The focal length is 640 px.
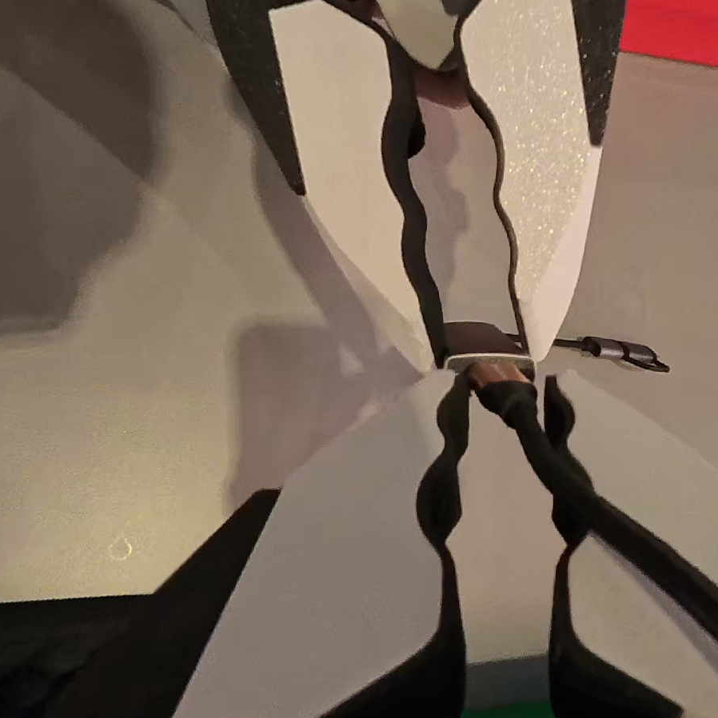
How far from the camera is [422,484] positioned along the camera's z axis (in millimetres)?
95

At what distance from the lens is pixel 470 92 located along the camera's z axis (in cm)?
15.4

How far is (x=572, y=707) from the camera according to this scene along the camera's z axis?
0.219 feet

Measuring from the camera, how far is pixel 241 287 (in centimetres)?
34.2

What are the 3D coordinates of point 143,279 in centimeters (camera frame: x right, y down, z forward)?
(-9.2, -3.5, 33.4)

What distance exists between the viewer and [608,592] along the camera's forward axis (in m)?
0.07

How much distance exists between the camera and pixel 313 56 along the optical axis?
0.529ft

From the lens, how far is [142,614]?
82mm

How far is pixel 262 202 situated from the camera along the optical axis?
351 mm

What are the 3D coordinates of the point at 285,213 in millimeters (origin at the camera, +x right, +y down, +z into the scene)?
(-30, -72, 352)

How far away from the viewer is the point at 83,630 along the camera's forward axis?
0.939ft

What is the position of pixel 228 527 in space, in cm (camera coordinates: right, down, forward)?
(-1.6, 2.4, 9.4)

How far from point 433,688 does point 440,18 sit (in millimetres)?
167
